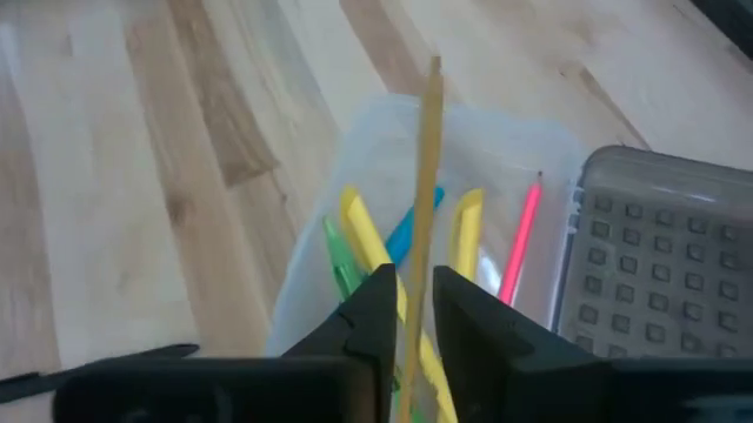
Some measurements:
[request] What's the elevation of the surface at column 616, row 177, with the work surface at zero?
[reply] 28 mm
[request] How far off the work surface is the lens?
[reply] 230 mm
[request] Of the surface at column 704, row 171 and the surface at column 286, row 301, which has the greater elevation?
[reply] the surface at column 704, row 171
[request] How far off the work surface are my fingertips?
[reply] 121 mm
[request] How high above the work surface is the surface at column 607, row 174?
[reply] 31 mm
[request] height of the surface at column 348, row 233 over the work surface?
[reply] 29 mm
